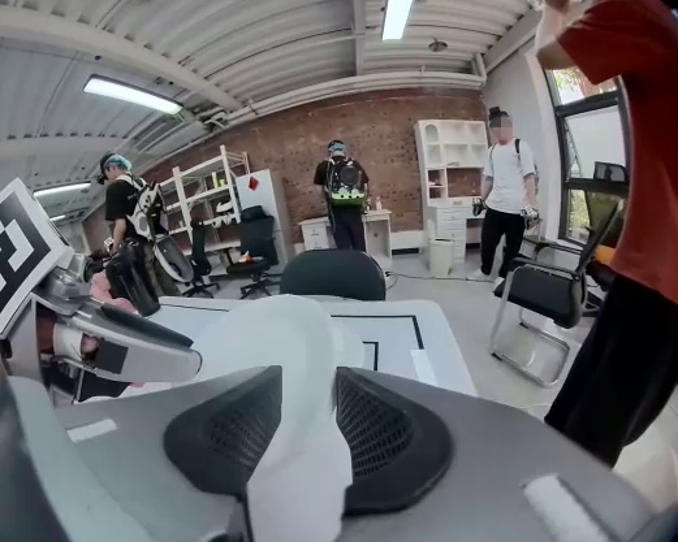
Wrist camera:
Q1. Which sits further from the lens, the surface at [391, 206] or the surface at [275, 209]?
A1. the surface at [391, 206]

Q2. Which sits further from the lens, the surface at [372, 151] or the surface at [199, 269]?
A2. the surface at [372, 151]

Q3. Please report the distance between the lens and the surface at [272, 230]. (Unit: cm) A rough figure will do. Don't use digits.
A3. two hundred thirty-nine centimetres

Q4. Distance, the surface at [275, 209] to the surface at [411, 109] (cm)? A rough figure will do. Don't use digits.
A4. two hundred forty-six centimetres

